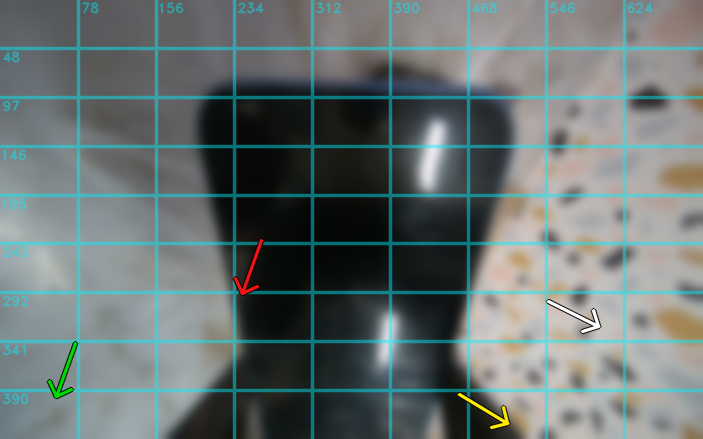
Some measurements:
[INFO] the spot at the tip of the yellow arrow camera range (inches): 2.5
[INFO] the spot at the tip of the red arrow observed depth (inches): 2.9
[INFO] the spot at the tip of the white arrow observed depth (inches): 20.8
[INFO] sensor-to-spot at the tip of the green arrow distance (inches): 4.6
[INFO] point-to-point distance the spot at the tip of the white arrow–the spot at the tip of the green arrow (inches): 31.6
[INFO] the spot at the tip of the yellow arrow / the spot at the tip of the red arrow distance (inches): 3.1
